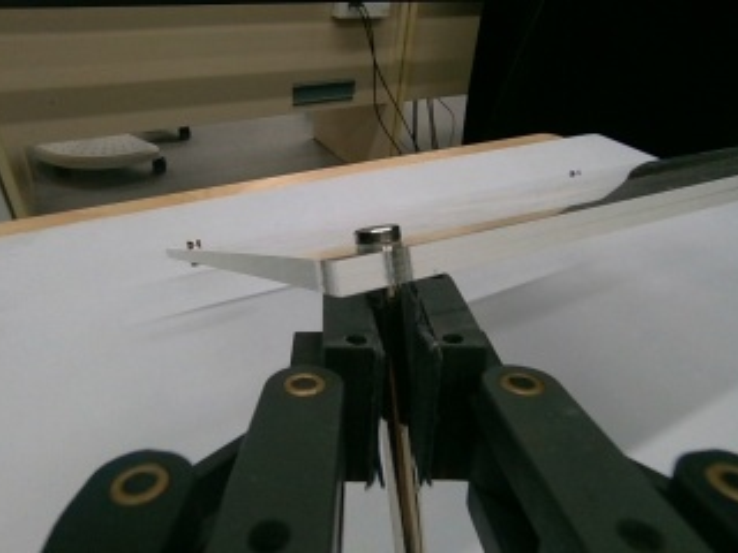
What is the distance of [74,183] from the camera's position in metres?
1.617

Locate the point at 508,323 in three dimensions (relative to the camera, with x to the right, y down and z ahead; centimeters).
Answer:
(8.8, 3.0, 32.5)

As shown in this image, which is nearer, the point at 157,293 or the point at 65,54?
the point at 157,293

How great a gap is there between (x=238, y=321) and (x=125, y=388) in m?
0.075

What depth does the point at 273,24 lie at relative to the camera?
130.0 centimetres

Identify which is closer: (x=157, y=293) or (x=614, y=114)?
(x=157, y=293)

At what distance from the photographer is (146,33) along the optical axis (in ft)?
3.791

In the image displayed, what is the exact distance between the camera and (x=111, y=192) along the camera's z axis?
62.66 inches

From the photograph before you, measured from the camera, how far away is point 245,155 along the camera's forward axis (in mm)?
1933

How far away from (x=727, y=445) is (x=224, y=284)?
29.5 cm

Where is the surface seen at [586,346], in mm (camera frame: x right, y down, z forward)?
(132, 43, 315)

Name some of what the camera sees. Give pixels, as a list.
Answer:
- metal corner pin (393, 270)

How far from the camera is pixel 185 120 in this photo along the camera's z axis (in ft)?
4.321

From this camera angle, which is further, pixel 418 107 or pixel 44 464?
pixel 418 107

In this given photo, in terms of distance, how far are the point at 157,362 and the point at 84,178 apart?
1.682m

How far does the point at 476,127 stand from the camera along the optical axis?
1623 mm

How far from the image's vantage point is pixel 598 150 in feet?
2.005

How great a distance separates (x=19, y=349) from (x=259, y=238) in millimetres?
173
